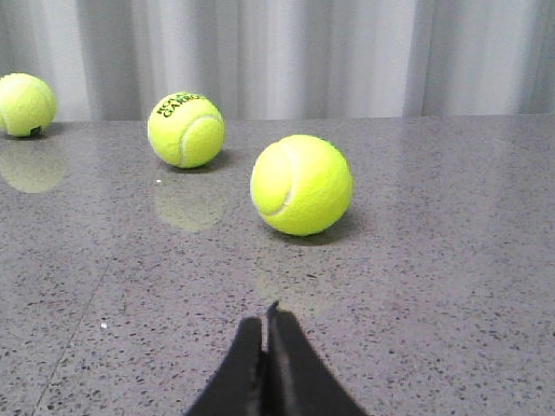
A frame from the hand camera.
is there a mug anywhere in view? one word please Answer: no
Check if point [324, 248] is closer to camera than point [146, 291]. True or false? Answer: False
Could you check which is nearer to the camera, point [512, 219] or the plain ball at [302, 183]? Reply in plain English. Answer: Going with the plain ball at [302, 183].
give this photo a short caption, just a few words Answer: tennis balls on a speckled surface
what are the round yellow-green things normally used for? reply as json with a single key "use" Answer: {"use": "playing tennis"}
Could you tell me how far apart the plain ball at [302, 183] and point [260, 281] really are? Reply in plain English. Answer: About 6.5 centimeters, straight-line.
